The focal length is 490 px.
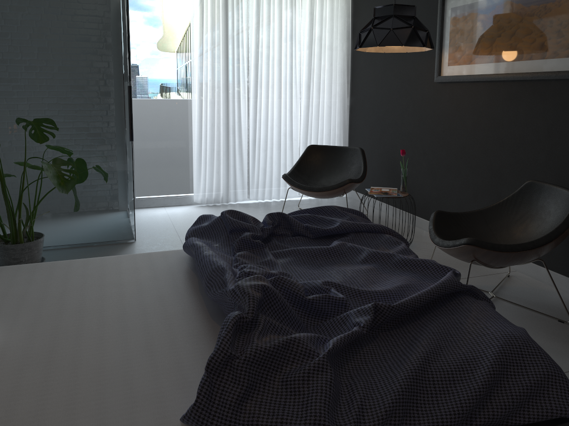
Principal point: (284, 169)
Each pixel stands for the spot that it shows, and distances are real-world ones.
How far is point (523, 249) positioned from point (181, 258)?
177 cm

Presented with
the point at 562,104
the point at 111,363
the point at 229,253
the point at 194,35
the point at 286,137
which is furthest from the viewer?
the point at 286,137

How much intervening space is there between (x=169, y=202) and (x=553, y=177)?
3.67m

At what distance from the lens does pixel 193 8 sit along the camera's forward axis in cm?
501

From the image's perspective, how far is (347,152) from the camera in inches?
200

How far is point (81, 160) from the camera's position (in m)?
3.50

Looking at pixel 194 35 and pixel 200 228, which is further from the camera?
pixel 194 35

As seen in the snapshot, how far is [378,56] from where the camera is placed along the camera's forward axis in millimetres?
5127

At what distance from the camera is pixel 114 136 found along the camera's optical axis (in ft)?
12.7

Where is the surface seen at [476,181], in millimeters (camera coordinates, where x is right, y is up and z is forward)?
(1498, -92, 3829)

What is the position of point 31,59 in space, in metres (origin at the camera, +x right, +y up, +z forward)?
(-1.85, 0.81, 3.60)

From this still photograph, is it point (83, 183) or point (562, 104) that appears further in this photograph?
point (83, 183)

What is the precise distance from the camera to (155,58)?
200 inches

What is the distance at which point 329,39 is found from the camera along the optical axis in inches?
219

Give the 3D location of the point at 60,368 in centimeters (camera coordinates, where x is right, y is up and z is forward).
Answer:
(-64, -57, 141)

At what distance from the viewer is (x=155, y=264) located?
2.26 metres

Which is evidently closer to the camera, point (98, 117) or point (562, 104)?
point (562, 104)

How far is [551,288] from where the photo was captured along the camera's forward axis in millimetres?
3171

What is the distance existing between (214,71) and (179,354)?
4.00 metres

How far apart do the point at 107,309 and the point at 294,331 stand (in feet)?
2.55

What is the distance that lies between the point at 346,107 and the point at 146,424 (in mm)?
4889

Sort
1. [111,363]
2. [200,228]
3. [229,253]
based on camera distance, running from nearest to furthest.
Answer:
1. [111,363]
2. [229,253]
3. [200,228]

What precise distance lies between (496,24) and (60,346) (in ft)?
11.2
